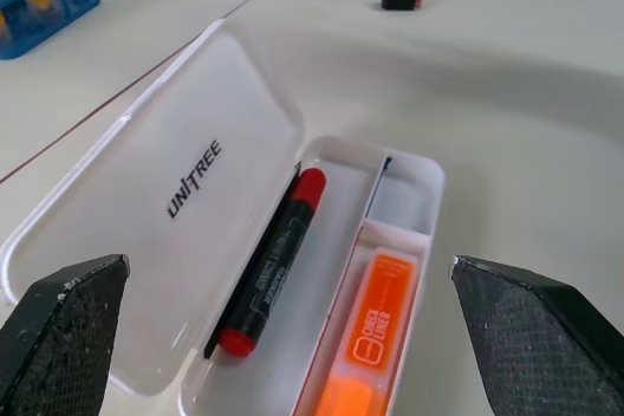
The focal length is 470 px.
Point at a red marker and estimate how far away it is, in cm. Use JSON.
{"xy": [244, 324], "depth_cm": 21.0}
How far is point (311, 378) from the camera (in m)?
0.209
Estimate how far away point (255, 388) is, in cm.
21.1
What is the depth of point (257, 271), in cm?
22.7
